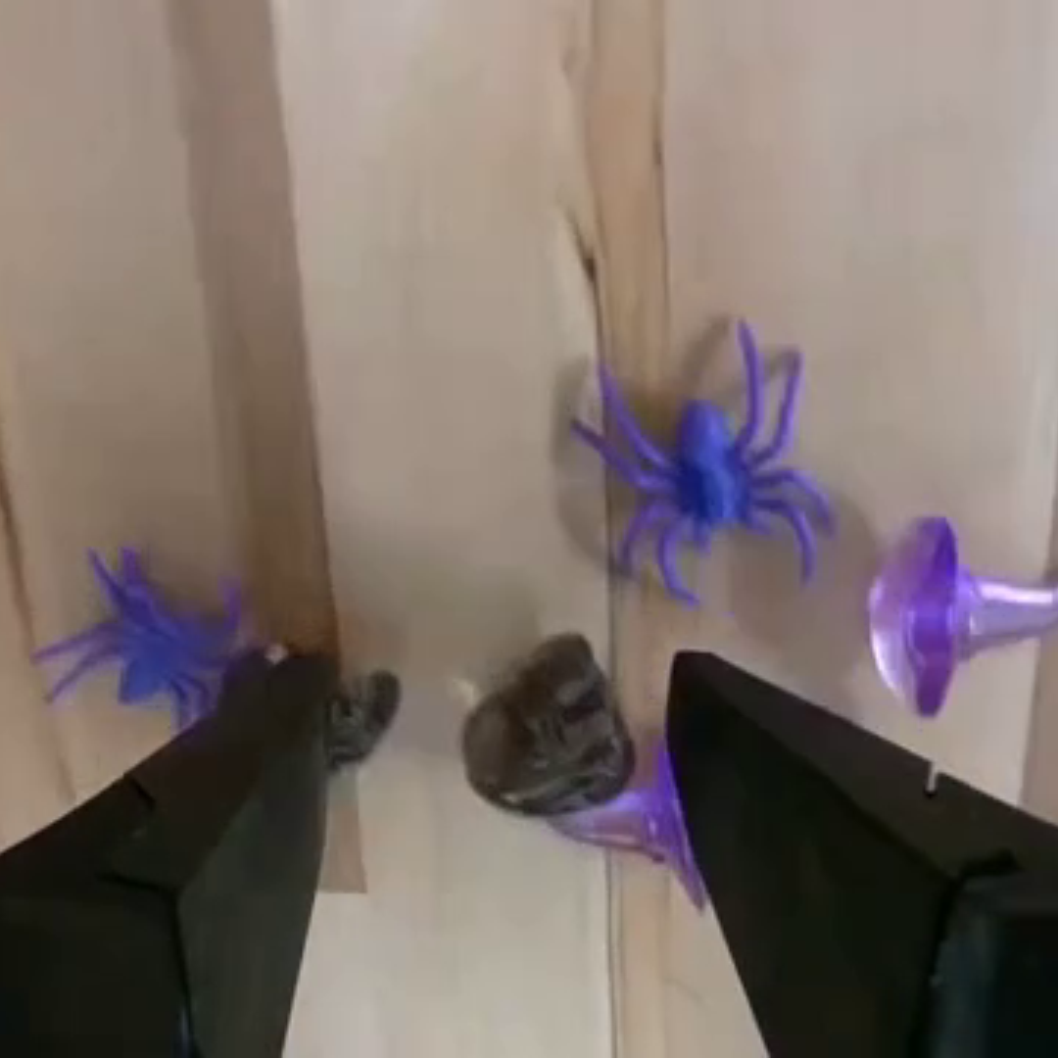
### To slide the small purple trinket at (950,612) away from the centre of the photo, which side of it should you push on, right or left?
left

### Asked to hand over the right-hand one of the two as seen in the picture, which would you give, the small dark trinket at (545,733) or the small purple trinket at (950,612)?
the small purple trinket

